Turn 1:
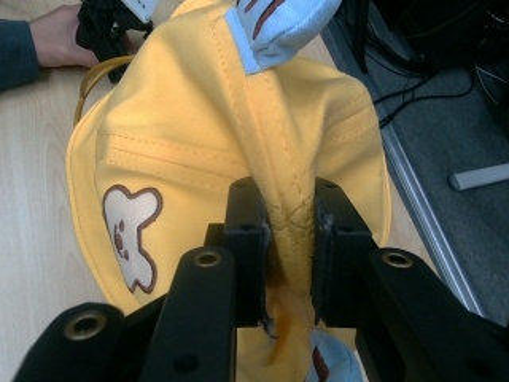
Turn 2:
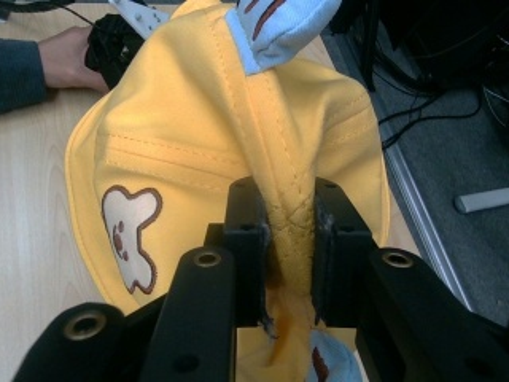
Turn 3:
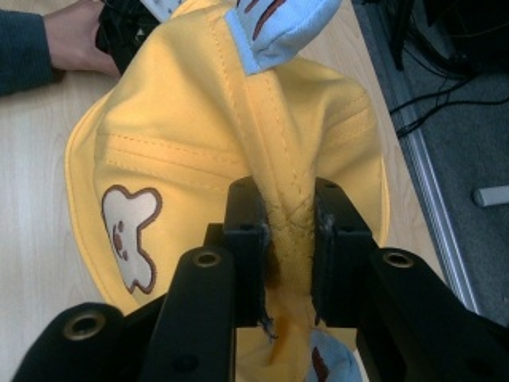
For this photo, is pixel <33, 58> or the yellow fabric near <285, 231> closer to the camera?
The yellow fabric near <285, 231>
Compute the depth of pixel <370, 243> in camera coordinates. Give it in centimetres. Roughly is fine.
8 centimeters
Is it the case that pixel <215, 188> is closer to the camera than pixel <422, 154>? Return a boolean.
True
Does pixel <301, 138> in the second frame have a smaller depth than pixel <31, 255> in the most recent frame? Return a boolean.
True
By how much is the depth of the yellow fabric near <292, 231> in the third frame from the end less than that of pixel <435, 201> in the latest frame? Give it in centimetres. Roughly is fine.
122 centimeters
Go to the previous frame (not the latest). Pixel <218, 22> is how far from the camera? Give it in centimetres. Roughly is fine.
9 centimeters
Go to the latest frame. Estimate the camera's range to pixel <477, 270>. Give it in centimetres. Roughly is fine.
130 centimeters
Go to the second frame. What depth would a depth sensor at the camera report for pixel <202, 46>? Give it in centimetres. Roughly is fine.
10 centimeters
